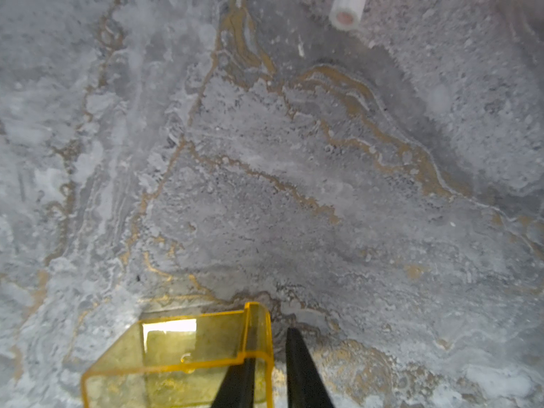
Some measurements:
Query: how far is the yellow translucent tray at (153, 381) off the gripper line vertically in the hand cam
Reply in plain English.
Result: 0.9 inches down in the tool frame.
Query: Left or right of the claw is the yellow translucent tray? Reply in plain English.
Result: The yellow translucent tray? left.
